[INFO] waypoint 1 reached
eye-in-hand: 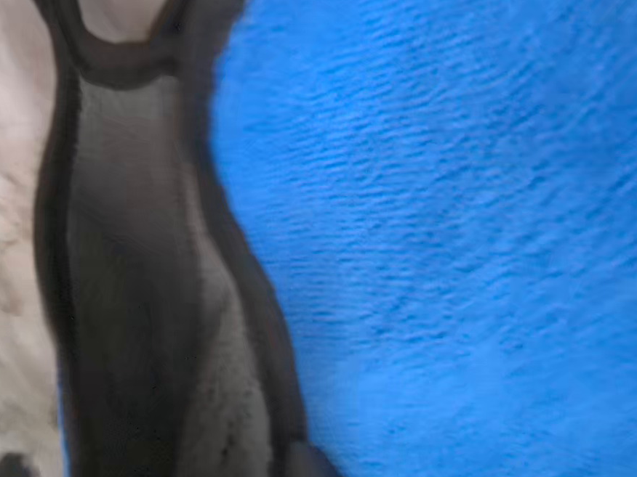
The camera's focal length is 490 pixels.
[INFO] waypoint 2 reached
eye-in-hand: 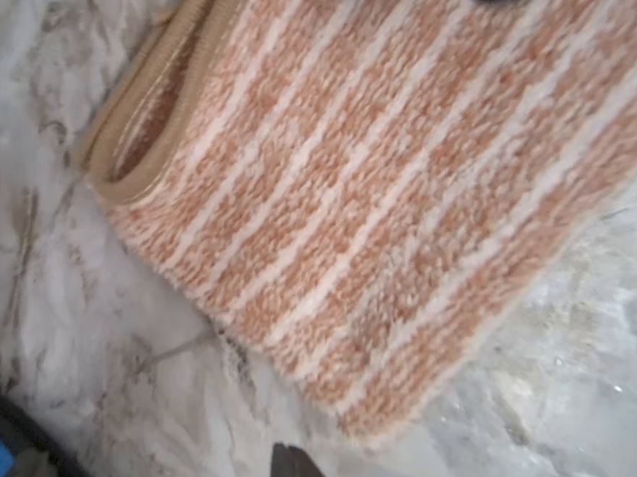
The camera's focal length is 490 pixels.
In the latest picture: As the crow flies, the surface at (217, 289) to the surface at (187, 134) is five centimetres.
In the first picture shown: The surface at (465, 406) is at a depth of eleven centimetres.
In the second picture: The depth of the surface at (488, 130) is sixteen centimetres.
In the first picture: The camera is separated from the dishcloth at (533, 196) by ten centimetres.
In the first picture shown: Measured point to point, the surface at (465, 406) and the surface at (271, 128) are six centimetres apart.
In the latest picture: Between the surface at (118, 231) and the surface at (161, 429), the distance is seven centimetres.
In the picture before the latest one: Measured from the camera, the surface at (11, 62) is eleven centimetres away.
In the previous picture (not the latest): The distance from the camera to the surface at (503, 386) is eleven centimetres.
